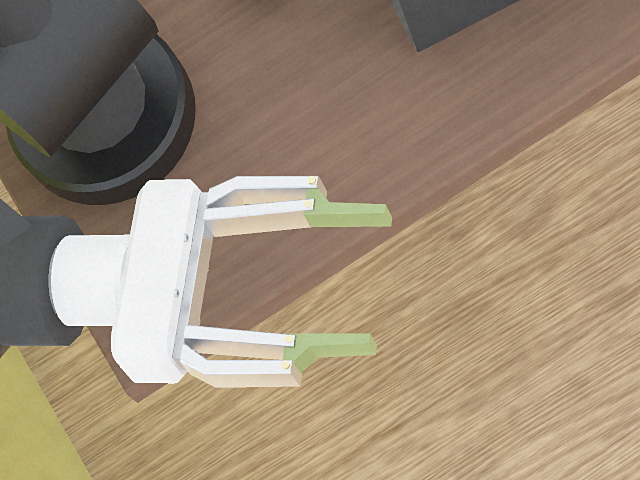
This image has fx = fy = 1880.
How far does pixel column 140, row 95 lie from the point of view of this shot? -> 1.25 meters
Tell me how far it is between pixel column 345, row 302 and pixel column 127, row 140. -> 0.74 meters
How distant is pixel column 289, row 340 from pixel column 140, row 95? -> 0.31 meters
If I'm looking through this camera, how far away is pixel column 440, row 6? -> 1.23 meters
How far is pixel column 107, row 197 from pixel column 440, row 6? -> 0.26 meters
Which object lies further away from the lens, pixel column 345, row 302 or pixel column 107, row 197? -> Pixel column 345, row 302
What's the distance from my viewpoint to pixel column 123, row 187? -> 1.26 meters
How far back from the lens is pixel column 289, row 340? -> 1.00 meters
